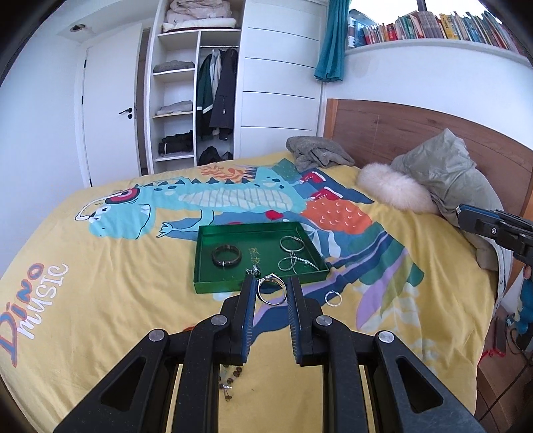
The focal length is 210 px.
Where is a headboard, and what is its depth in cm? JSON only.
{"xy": [374, 131], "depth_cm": 99.8}
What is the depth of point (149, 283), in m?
0.405
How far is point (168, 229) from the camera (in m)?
0.588
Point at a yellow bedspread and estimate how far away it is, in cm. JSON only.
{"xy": [104, 272], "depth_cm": 39.7}
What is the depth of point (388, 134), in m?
0.906
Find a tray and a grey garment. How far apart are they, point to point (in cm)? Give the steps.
Tray: pixel (258, 241), depth: about 58.0 cm
Grey garment: pixel (311, 152), depth: about 97.3 cm
Difference in the image plane: about 48.0 cm
Depth difference = 97.3 - 58.0 = 39.3 cm
Distance = sqrt(difference in the image plane^2 + depth difference^2) = sqrt(48.0^2 + 39.3^2) = 62.0 cm
